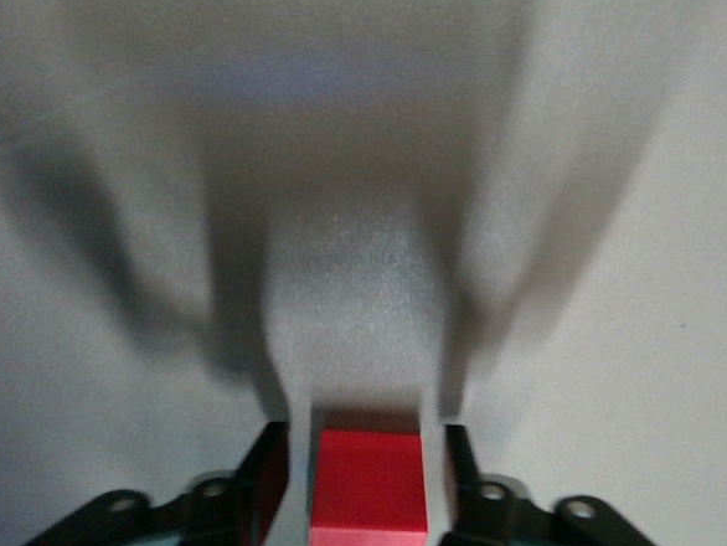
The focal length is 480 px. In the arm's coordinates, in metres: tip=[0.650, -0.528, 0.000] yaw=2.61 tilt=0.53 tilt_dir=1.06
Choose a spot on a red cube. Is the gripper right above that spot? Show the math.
Red cube: pixel (367, 494)
Where the gripper would land: (366, 459)
Offset right in the picture ≈ 0.003 m
Offset up in the picture ≈ 0.023 m, ignoring height (the point only appears below the landing spot because of the viewpoint)
Picture right, in the arm's axes = (cos(yaw), sin(yaw)) = (cos(2.61), sin(2.61)) = (-0.862, 0.507)
Picture up, in the arm's axes = (-sin(yaw), cos(yaw)) = (-0.507, -0.862)
Move = offset right × picture right + offset up × picture up = 0.003 × (-0.862, 0.507) + 0.023 × (-0.507, -0.862) = (-0.014, -0.018) m
Target = tip + move = (0.650, -0.528) + (-0.014, -0.018) = (0.636, -0.546) m
Length of the move = √((-0.014)² + (-0.018)²) = 0.023 m
Lined up (within 0.02 m)? 0.023 ≥ 0.02, so no
